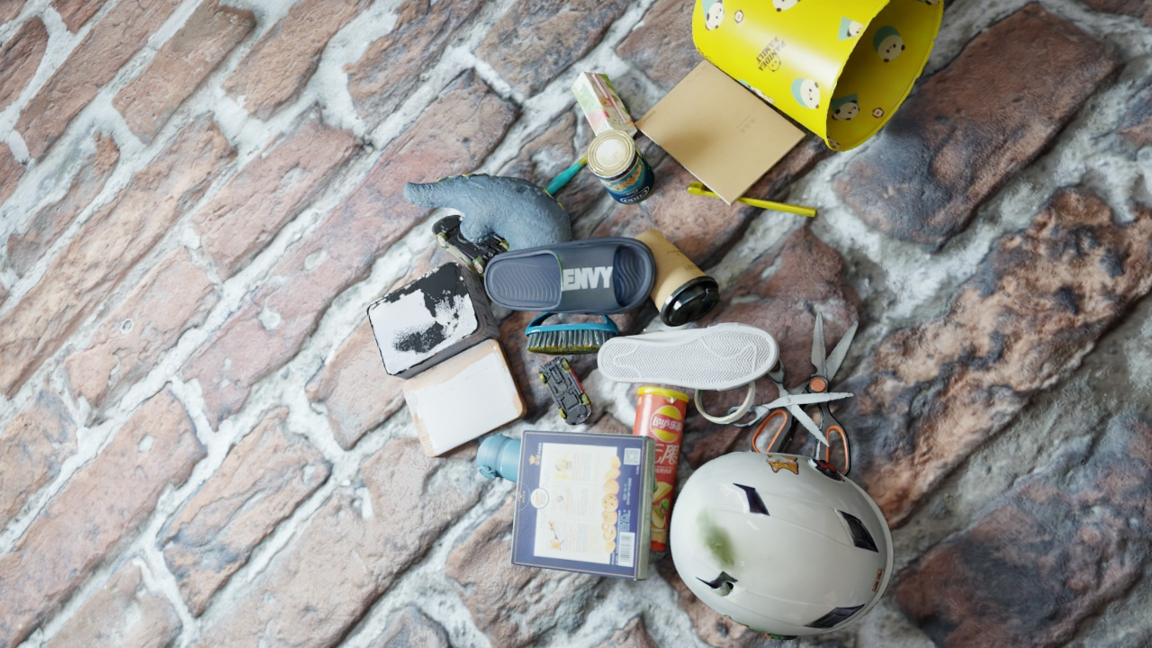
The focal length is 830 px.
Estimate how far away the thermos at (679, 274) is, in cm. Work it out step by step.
Edge pixels: (653, 229), (695, 321)
Real span across the line of sight ≈ 14.3 cm
Apparent span = √((695 - 653)² + (321 - 229)²) = 101 px
Depth = focal length · real span / apparent span = 830 · 14.3 / 101 = 117.5 cm
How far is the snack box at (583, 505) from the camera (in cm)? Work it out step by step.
Edge pixels: (585, 432), (585, 573)
Real span across the line of sight ≈ 18.5 cm
Apparent span = 573 - 432 = 141 px
Depth = focal length · real span / apparent span = 830 · 18.5 / 141 = 108.9 cm
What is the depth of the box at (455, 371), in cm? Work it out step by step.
Edge pixels: (413, 280), (485, 433)
Real span across the line of sight ≈ 26.0 cm
Apparent span = √((485 - 413)² + (433 - 280)²) = 169 px
Depth = focal length · real span / apparent span = 830 · 26.0 / 169 = 127.7 cm
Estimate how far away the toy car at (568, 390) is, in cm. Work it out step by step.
Edge pixels: (550, 360), (583, 422)
Real span across the line of sight ≈ 10.3 cm
Apparent span = √((583 - 550)² + (422 - 360)²) = 70 px
Depth = focal length · real span / apparent span = 830 · 10.3 / 70 = 122.1 cm
